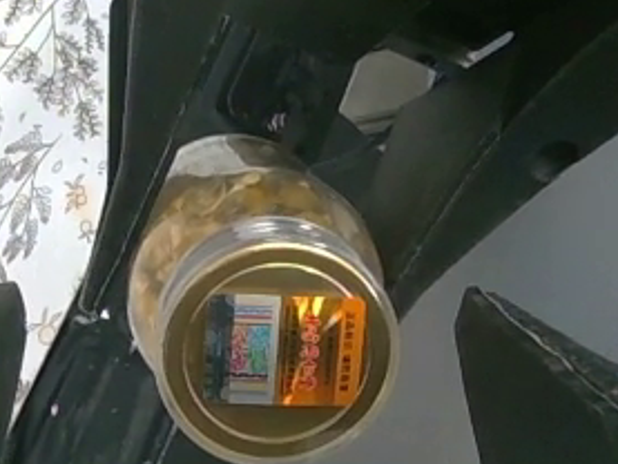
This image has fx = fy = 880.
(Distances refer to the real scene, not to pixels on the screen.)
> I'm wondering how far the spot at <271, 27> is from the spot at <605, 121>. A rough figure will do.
approximately 0.08 m
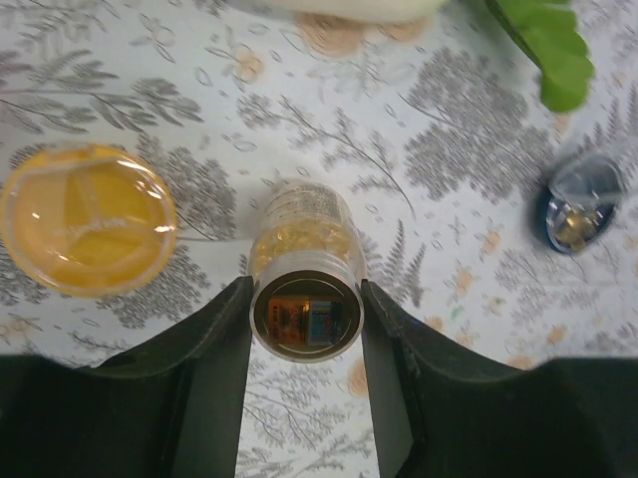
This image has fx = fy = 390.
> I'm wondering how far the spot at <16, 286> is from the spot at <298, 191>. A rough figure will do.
approximately 0.15 m
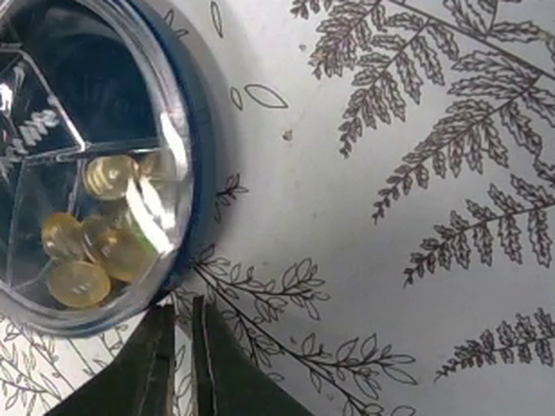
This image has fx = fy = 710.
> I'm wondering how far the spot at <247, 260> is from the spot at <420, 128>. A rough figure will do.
approximately 0.04 m
